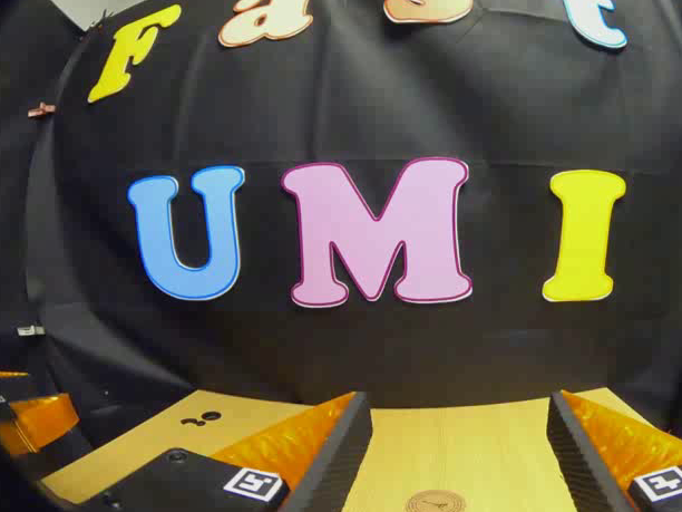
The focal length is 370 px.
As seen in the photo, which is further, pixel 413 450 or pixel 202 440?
pixel 202 440

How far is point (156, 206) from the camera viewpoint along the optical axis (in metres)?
0.728

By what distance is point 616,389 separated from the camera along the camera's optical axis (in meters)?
0.642

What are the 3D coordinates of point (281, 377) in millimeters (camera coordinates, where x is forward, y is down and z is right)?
(812, 322, -159)

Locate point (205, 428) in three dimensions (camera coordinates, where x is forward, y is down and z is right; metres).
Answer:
(0.709, 0.441, -0.352)

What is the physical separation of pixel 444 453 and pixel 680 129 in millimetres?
997

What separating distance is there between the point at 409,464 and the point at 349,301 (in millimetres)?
377

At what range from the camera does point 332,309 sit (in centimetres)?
72.8

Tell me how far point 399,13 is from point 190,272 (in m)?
0.779

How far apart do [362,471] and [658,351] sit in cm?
74.1

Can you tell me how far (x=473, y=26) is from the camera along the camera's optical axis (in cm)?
58.4

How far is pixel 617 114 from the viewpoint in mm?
550

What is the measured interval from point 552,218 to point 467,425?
1.738 ft

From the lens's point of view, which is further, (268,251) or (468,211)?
(268,251)

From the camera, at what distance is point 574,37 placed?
0.543 metres

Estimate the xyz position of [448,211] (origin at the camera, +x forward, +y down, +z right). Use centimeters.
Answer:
(64.2, -9.5, 19.9)

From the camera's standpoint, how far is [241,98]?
0.685 m

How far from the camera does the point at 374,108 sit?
25.39 inches

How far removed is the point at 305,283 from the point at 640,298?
731 mm

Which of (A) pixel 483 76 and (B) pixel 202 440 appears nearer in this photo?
(A) pixel 483 76

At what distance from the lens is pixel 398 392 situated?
761 mm
